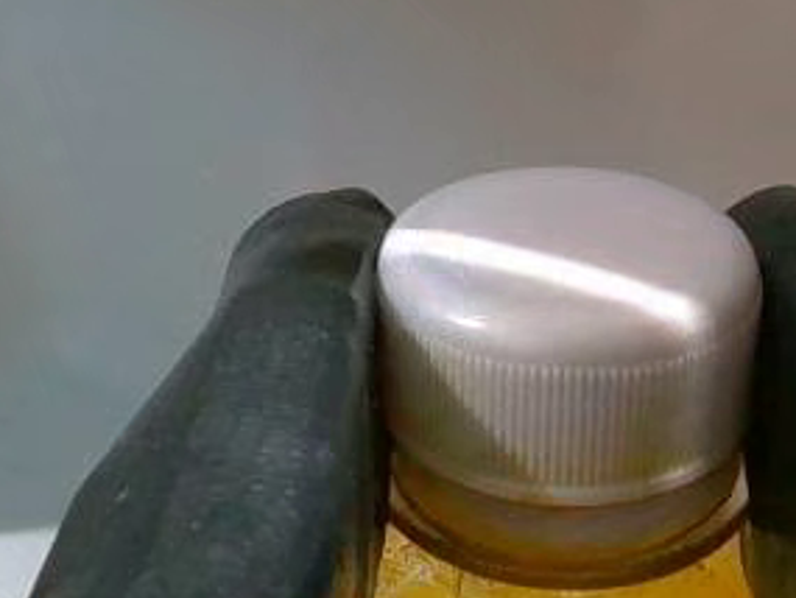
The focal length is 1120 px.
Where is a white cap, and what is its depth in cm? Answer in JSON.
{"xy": [571, 311], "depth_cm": 7.4}
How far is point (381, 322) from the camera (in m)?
0.08
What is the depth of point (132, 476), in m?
0.06
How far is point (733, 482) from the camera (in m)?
0.08
